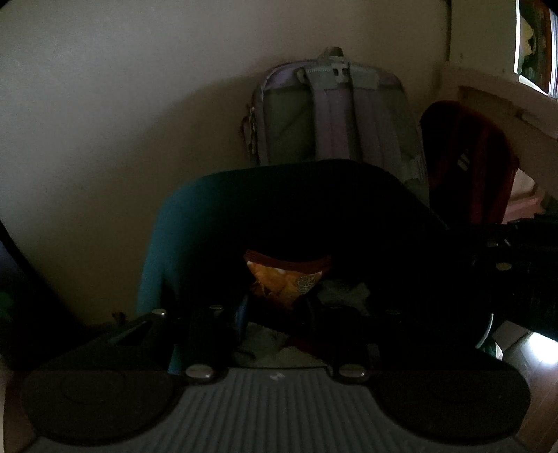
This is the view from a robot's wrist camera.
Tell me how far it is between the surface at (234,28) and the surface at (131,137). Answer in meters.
~0.282 m
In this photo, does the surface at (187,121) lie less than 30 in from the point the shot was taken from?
yes
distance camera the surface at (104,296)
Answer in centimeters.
~67.2 cm
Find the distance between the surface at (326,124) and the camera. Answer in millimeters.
~371 mm
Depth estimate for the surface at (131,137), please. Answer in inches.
~16.8 in
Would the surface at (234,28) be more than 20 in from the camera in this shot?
no
